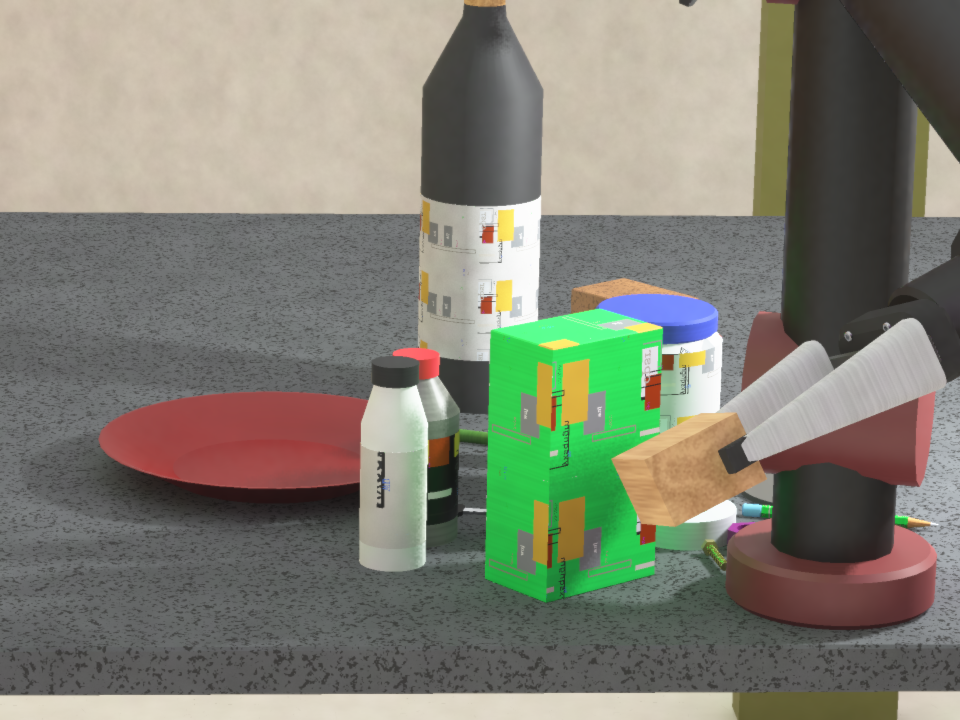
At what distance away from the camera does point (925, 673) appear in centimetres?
213.4

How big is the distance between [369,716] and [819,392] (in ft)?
8.07

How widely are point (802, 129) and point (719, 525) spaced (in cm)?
30.8

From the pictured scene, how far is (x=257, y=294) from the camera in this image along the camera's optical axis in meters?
2.93

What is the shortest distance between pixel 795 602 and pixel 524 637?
0.547ft

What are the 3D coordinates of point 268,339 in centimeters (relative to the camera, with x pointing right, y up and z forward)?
(-16.6, 1.6, 279.3)

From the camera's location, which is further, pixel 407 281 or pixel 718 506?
pixel 407 281

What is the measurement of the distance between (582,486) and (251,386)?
0.53 m

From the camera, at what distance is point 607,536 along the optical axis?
2.21 meters

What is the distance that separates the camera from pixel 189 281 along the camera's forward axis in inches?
116.97

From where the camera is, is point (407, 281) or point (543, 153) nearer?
point (407, 281)

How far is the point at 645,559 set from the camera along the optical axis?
2238 millimetres

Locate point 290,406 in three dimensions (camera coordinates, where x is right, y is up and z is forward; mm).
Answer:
(-135, -33, 2539)

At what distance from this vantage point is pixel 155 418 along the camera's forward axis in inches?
98.34

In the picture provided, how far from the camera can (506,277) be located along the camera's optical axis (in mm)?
2577

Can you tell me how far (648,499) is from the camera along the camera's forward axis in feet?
5.42

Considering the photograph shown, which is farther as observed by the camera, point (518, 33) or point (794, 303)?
point (518, 33)
